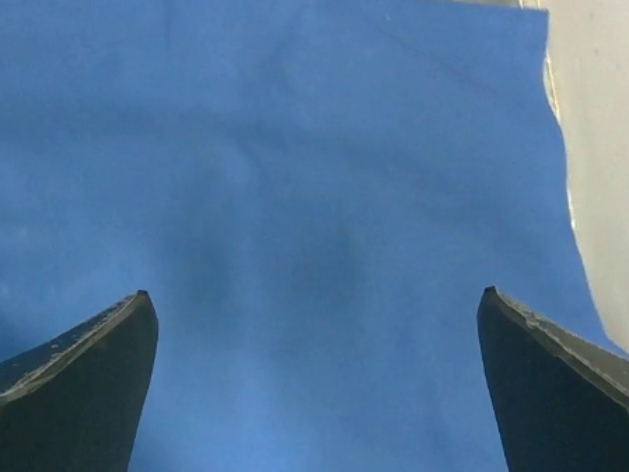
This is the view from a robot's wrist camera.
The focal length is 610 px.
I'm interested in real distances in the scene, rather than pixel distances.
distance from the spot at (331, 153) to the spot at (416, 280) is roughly 7 centimeters
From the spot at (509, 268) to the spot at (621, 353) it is 7 centimeters.
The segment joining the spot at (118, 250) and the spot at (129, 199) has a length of 2 centimeters.
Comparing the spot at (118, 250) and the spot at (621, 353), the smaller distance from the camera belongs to the spot at (118, 250).
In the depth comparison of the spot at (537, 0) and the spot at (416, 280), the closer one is the spot at (416, 280).
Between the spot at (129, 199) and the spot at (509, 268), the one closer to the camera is the spot at (129, 199).
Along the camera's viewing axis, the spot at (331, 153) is 26 centimeters out.
